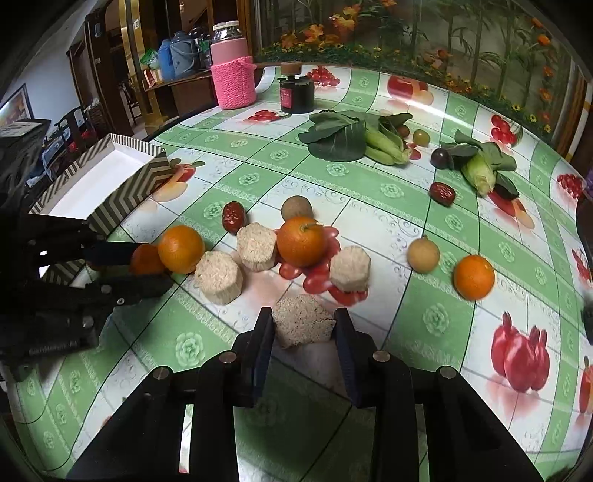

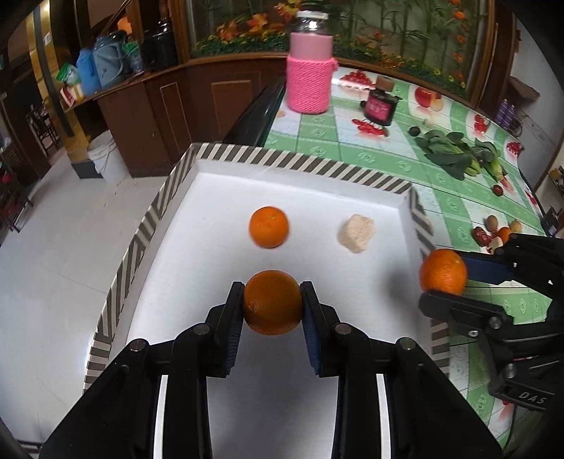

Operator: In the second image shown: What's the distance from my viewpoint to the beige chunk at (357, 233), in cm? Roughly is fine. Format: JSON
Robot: {"estimate_cm": 16}
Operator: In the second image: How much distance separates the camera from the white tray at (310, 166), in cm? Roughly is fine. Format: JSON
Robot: {"estimate_cm": 19}
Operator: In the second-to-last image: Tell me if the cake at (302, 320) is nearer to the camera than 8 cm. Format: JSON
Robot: {"estimate": false}
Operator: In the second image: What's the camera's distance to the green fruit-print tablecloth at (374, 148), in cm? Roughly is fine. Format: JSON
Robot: {"estimate_cm": 27}
